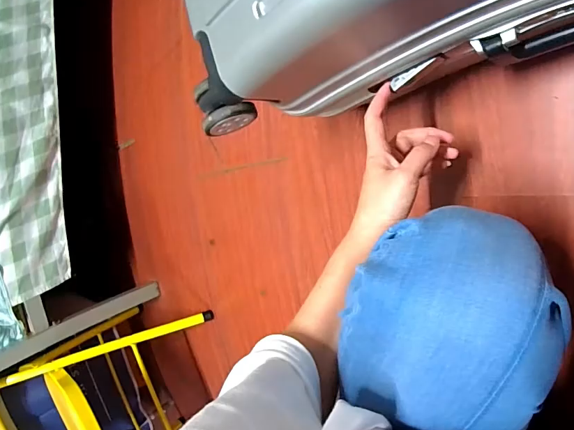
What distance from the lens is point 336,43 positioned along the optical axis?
1.339ft

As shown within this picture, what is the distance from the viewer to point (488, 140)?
49.8cm

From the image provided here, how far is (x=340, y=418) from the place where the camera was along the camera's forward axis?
0.720 ft

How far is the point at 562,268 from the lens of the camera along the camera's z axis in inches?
17.63

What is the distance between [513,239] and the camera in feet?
0.70

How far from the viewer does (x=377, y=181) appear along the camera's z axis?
37.0cm

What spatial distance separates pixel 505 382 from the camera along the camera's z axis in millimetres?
209

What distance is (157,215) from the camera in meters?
1.12

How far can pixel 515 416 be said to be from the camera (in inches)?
9.38
